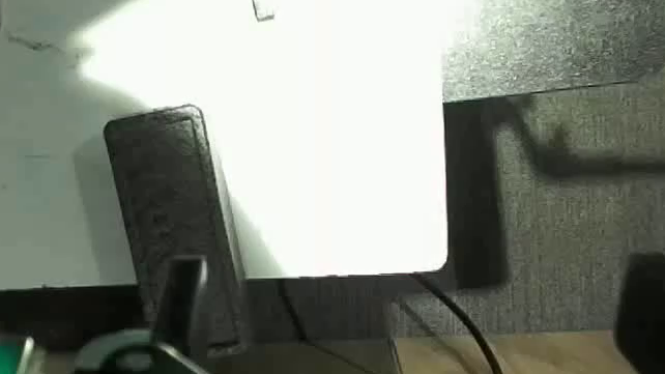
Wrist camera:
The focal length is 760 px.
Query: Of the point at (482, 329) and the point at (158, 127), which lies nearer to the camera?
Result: point at (158, 127)
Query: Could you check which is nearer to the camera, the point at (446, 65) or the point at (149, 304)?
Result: point at (149, 304)
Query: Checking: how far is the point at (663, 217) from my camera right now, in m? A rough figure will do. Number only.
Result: 1.31
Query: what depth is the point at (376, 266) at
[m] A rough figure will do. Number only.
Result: 0.39
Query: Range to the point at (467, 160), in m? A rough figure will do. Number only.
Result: 1.31
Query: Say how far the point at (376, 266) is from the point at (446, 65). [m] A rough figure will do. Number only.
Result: 0.12
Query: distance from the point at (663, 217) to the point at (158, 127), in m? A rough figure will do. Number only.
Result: 1.14
